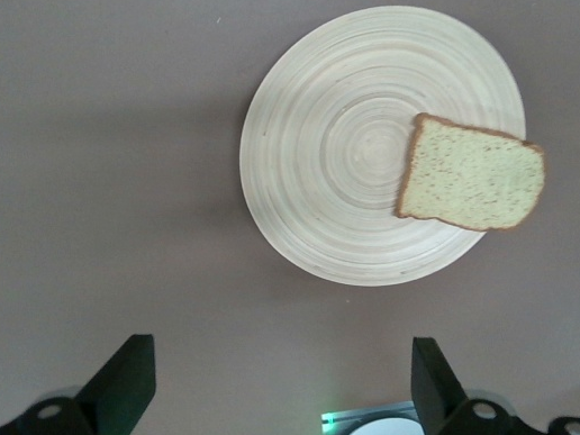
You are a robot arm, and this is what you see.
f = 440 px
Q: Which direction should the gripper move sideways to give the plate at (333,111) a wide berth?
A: left
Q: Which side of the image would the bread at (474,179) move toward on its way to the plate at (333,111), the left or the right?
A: left
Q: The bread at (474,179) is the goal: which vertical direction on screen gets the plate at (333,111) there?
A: down
